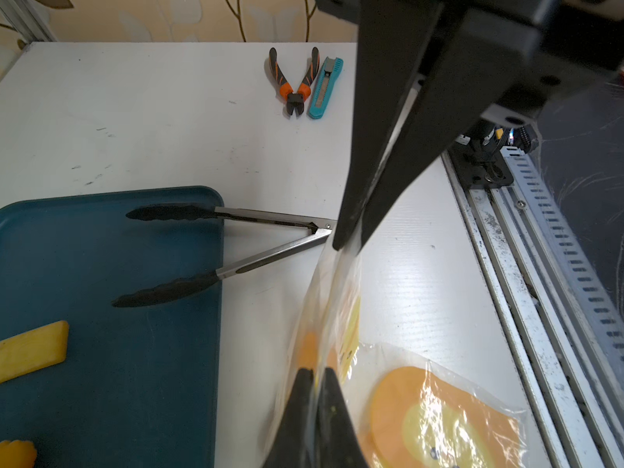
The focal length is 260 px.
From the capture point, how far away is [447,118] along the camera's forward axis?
0.08 meters

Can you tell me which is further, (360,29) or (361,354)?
(361,354)

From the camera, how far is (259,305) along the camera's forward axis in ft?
0.90

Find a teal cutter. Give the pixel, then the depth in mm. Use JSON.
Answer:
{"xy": [323, 87], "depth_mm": 424}

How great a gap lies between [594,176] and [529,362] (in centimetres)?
28.5

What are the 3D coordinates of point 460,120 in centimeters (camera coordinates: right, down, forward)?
(4.6, -3.3, 8.0)

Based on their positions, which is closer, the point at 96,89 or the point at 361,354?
the point at 361,354

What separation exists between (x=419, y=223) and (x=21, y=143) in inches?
21.79

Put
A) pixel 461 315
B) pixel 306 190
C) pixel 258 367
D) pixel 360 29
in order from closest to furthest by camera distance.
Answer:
pixel 360 29 → pixel 258 367 → pixel 461 315 → pixel 306 190

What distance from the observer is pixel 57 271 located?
0.924 feet

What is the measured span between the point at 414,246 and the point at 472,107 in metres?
0.25

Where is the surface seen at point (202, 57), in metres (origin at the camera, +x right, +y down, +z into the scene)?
(-0.197, -0.298, 0.471)

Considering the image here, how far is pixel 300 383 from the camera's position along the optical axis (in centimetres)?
8.4

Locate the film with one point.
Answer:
(338, 307)

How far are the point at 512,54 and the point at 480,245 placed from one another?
0.29m

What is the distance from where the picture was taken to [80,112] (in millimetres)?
402

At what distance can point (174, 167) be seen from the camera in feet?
1.16

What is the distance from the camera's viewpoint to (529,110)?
0.10 meters

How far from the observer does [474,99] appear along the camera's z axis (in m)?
0.07
